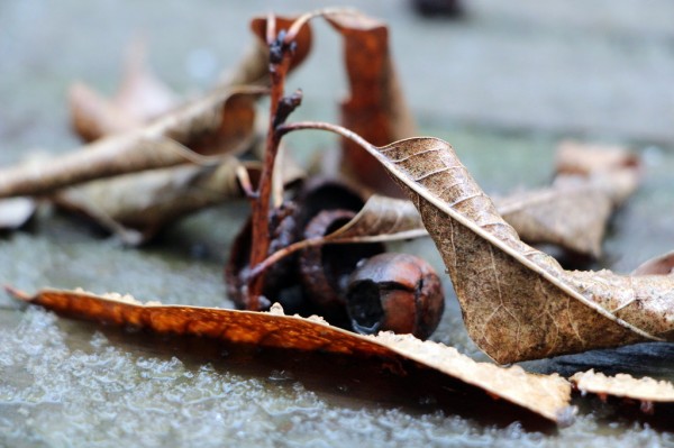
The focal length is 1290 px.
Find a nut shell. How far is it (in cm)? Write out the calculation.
Location: (395, 295)
Edges: (347, 291), (444, 301)
Size in the image = √((444 - 347)² + (301 - 291)²) = 98 px
Real size ≈ 1.3 cm
Depth = focal length · real size / size in the image = 1290 · 1.3 / 98 = 17.1 cm
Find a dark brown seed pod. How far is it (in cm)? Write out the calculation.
Location: (330, 266)
Edges: (327, 319), (336, 210)
Size in the image = √((336 - 327)² + (319 - 210)²) = 109 px
Real size ≈ 1.5 cm
Depth = focal length · real size / size in the image = 1290 · 1.5 / 109 = 17.8 cm
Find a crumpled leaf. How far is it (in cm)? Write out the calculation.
Location: (315, 339)
Edges: (9, 290), (566, 389)
Size in the image = √((566 - 9)² + (389 - 290)²) = 566 px
Real size ≈ 7.1 cm
Depth = focal length · real size / size in the image = 1290 · 7.1 / 566 = 16.2 cm
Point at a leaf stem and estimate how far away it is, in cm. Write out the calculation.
Location: (325, 127)
Edges: (276, 127), (375, 146)
Size in the image = √((375 - 276)² + (146 - 127)²) = 101 px
Real size ≈ 1.4 cm
Depth = focal length · real size / size in the image = 1290 · 1.4 / 101 = 17.9 cm
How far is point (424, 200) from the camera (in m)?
0.164
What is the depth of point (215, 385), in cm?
16.0
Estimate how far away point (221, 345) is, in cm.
16.8
